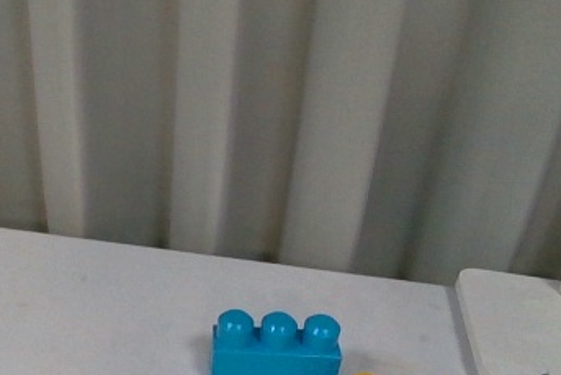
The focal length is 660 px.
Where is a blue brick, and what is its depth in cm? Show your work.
Location: (273, 357)
Edges: (213, 348), (341, 355)
Span in pixels = sqrt((341 - 213)^2 + (355 - 348)^2) = 128 px
Real span ≈ 9.5 cm
Distance = focal length * real span / span in pixels = 660 * 9.5 / 128 = 49.0 cm
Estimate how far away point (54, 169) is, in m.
0.707
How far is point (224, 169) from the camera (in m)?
0.674
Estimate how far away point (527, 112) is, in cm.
60.1
